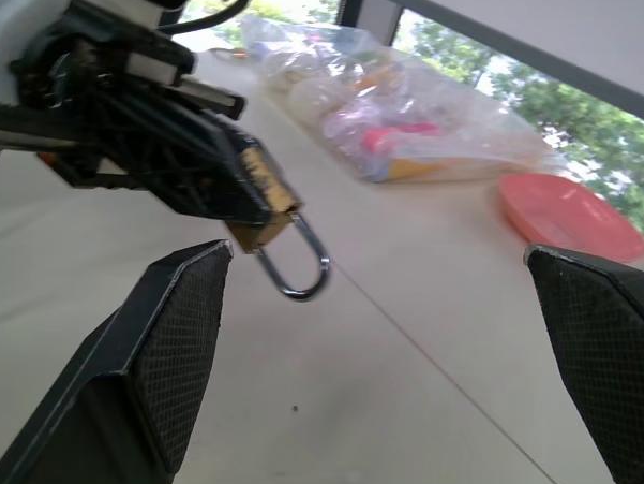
1. Point (238, 8) is how far from the camera? Tell me briefly.
Somewhere near 6.5 in.
2. closer to camera: point (565, 278) or point (512, 478)? Tell me briefly.
It looks like point (565, 278) is nearer.
3. Need the closer of point (584, 213) and point (156, 283) to the camera. Tell me briefly.
Point (156, 283) is closer.
4. Please tell me the depth of point (329, 147) as seen from the camera. Tell me briefly.
That's 19.2 in.
5. i need the depth for point (149, 57)
Tell me briefly.
The camera is 5.3 in from point (149, 57).
6. Determine the distance from point (584, 213) to point (149, 57). Tell me briefly.
It's about 19.8 in.
7. Let me check the distance from point (329, 147) to point (512, 478). Tell me briefly.
Straight line: 14.2 in.
